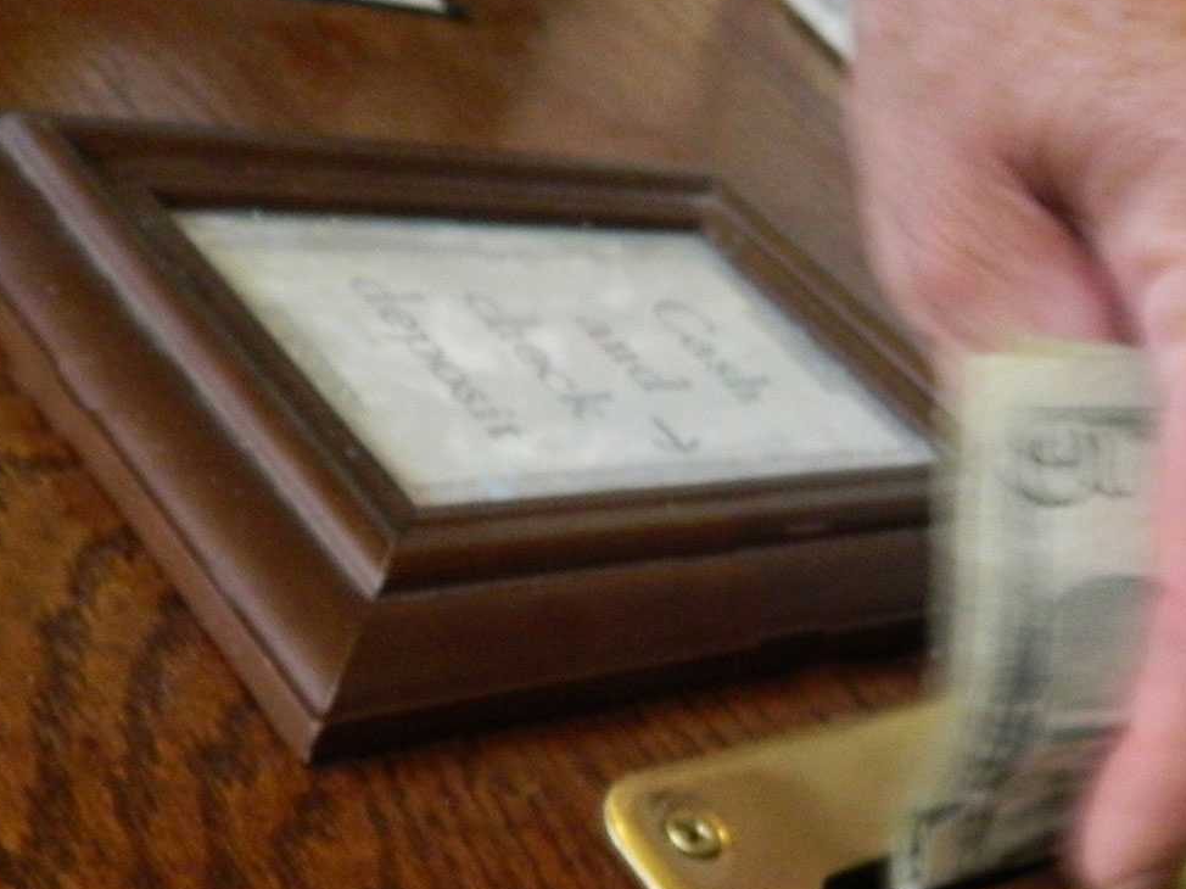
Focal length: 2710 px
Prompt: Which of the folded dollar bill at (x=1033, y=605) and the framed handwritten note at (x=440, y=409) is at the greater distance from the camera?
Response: framed handwritten note

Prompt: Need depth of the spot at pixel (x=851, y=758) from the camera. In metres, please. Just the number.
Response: 0.391

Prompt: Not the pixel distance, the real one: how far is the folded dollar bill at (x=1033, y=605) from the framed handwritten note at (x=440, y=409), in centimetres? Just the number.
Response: 9.9

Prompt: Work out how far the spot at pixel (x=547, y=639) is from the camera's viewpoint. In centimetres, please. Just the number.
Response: 36.5

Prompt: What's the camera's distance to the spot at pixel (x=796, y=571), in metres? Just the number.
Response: 0.400

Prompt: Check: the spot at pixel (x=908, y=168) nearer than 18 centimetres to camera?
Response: no

